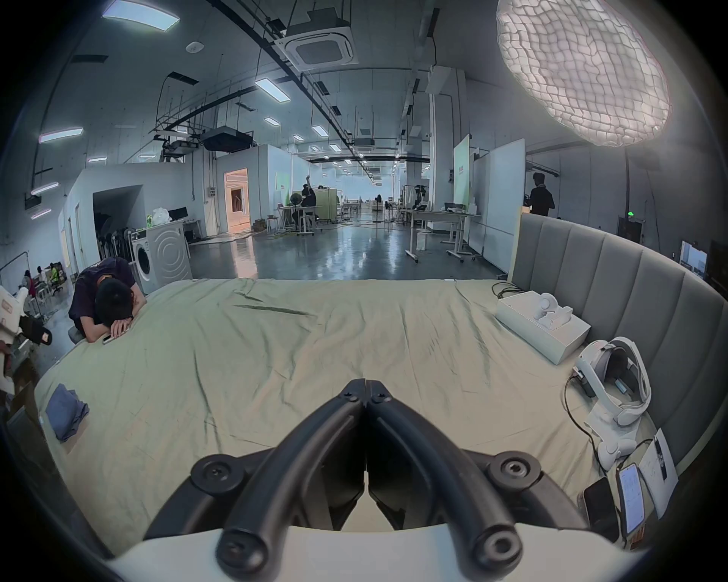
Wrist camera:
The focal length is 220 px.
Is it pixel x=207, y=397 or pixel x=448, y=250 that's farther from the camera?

Pixel x=448, y=250.

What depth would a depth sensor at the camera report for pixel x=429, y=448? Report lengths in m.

Approx. 0.05 metres.

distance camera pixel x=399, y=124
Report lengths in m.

Approx. 6.01 metres.

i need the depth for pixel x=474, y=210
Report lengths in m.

Approx. 3.19 metres.

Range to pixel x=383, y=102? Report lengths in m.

Approx. 5.18 metres.

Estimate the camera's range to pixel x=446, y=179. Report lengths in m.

Approx. 5.04 metres.

